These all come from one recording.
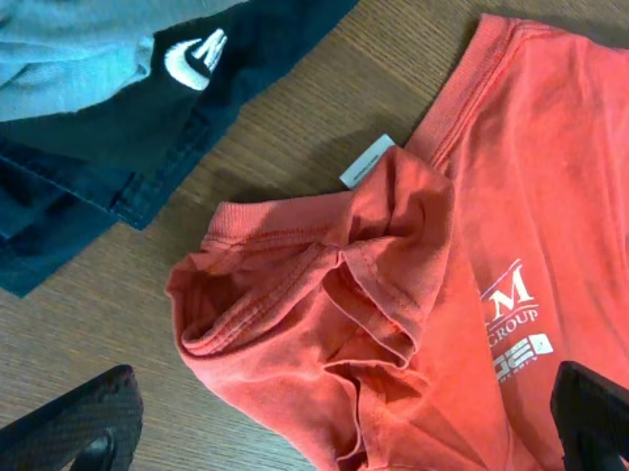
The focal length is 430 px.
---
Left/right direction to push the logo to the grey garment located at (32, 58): left.
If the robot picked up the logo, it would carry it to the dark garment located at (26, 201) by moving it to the left in the frame.
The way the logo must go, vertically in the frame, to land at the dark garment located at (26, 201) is down.
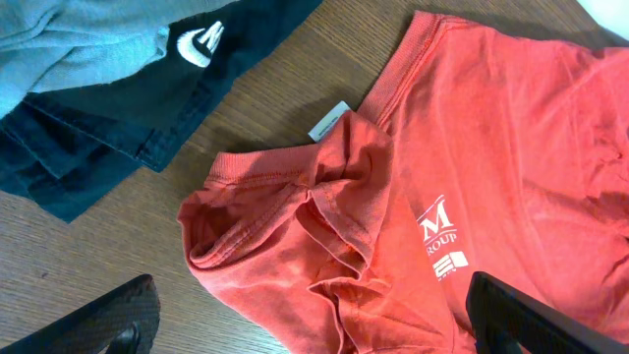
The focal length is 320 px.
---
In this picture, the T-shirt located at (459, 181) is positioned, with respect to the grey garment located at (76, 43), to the right.
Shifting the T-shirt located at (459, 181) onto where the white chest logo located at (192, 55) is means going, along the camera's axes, 6.7 inches to the left, 2.3 inches up and 4.2 inches back.
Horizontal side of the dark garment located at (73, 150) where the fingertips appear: right
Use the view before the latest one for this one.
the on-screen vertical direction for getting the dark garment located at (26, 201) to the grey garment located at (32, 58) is up
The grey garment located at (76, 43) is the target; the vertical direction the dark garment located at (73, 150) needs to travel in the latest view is up.
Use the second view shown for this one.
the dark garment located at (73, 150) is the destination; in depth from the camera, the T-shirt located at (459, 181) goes closer
